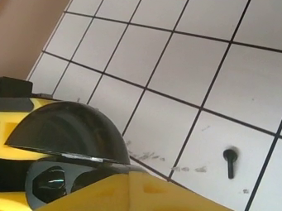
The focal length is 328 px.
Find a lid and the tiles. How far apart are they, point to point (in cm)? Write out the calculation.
Lid: pixel (69, 129), depth: about 9.8 cm
Tiles: pixel (208, 146), depth: about 40.1 cm
Offset across the image: about 14.4 cm
Depth offset = 40.1 - 9.8 = 30.3 cm
Straight-line distance = sqrt(offset across the image^2 + depth offset^2) = sqrt(14.4^2 + 30.3^2) = 33.5 cm
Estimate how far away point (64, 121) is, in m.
0.100
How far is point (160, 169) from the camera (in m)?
0.426
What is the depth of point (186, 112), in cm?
44.0
